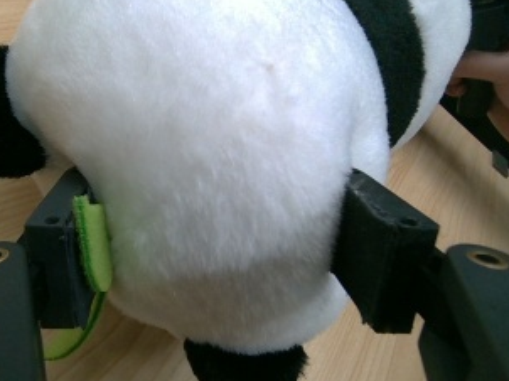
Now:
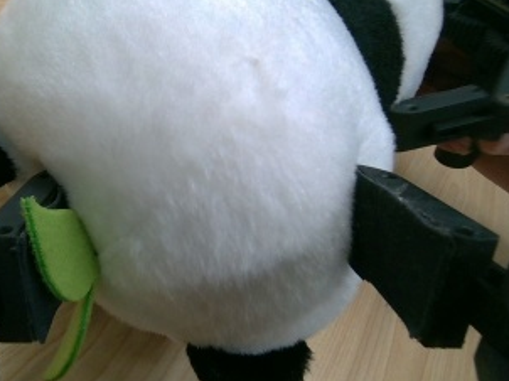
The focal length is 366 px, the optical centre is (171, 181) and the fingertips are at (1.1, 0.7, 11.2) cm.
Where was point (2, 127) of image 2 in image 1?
[33, 120]
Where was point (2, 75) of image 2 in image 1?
[31, 70]
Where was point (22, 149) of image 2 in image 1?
[50, 141]
